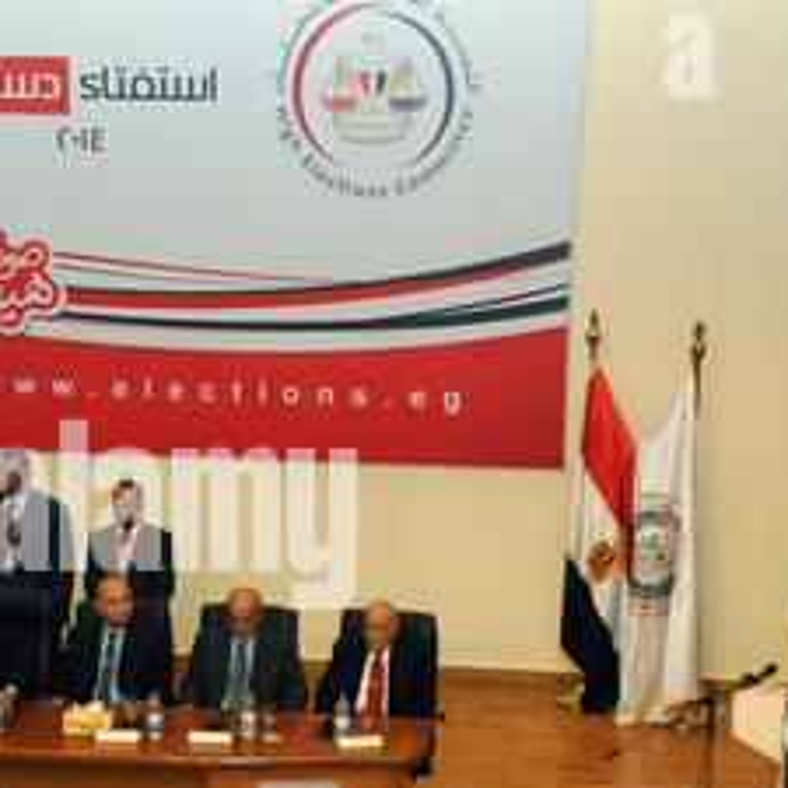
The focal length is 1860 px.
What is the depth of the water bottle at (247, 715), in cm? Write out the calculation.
Endpoints: (247, 690), (248, 741)
Real span ≈ 18.9 cm
Span in the image = √((248 - 247)² + (741 - 690)²) = 51 px
Depth = focal length × real span / span in the image = 1860 × 18.9 / 51 = 689.3 cm
